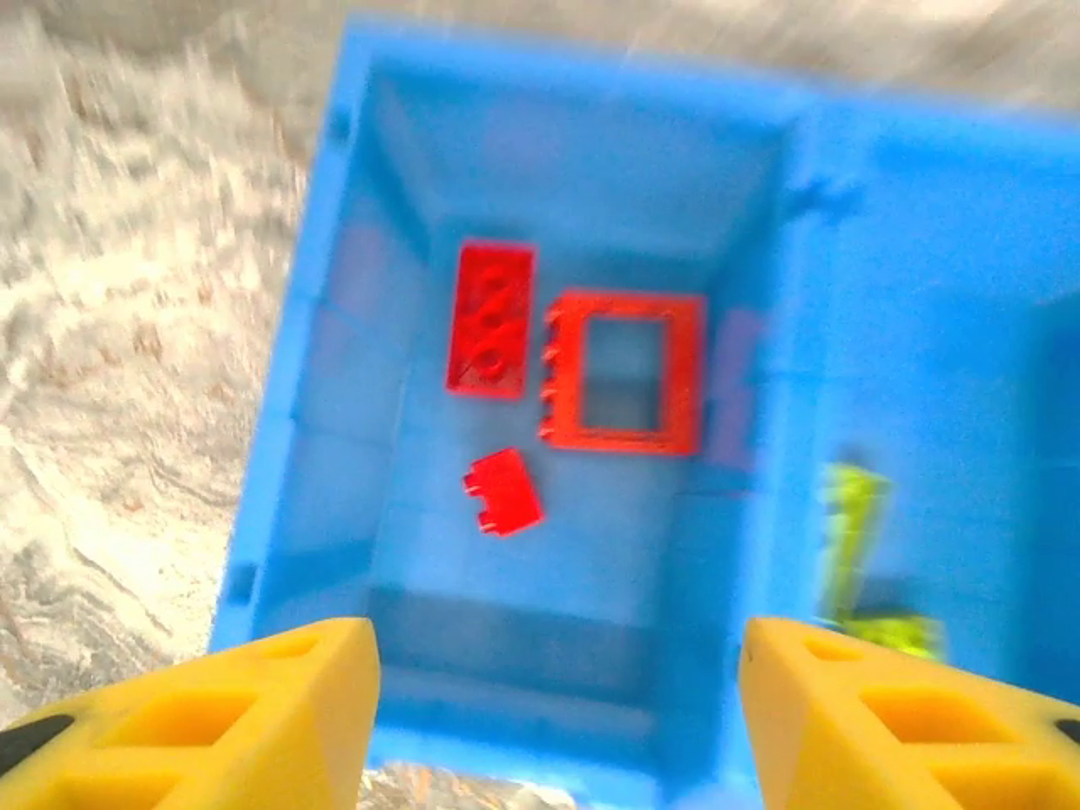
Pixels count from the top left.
1. Cropping slivers off the image's upper edge, which object is lost sooner, the long red brick near <491, 318> or the small red brick near <507, 495>?
The long red brick.
2. If you cropped rows off the top of the photo one at a time, which of the long red brick near <491, 318> or the small red brick near <507, 495> would disappear first?
The long red brick.
